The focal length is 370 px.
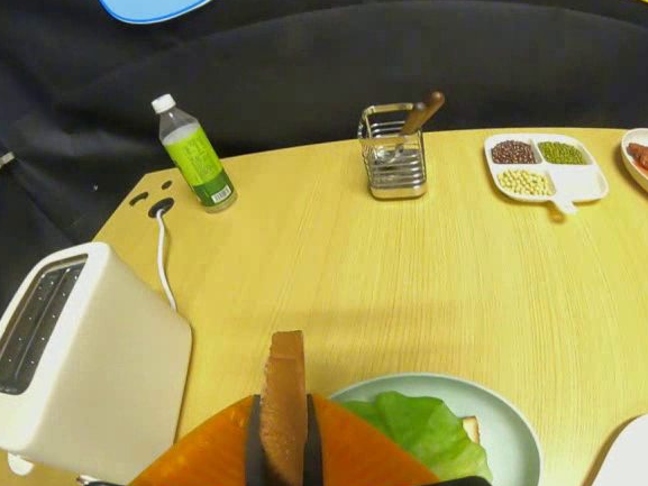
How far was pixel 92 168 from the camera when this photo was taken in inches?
30.45

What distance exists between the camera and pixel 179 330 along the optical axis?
12.49 inches

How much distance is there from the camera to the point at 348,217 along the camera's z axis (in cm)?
46.8

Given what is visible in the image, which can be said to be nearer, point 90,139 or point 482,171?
point 482,171

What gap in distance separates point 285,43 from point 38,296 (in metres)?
0.545

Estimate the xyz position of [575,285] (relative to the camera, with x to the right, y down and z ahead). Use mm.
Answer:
(252, 46, 303)

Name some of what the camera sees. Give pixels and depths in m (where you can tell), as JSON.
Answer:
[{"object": "white toaster", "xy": [82, 366], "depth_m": 0.190}, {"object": "green-labelled bottle", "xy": [194, 153], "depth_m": 0.482}, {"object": "pale green plate", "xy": [512, 446], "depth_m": 0.205}, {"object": "wire utensil holder", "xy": [395, 153]}, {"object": "leafy greens", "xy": [419, 428]}, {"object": "white tray", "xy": [642, 473]}]

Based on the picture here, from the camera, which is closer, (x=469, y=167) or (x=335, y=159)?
(x=469, y=167)

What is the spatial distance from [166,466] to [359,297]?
0.295 m

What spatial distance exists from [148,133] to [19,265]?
0.492 m

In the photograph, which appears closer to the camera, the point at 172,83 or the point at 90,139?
the point at 172,83

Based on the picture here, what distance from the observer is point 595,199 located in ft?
1.180

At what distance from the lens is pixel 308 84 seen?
22.81 inches

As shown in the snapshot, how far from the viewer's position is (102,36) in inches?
19.77

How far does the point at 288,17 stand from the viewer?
48.2 centimetres

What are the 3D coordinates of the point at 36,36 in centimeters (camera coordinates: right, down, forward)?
(-59.5, -52.3, 47.6)

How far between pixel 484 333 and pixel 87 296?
322 mm

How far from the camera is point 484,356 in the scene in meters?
0.281
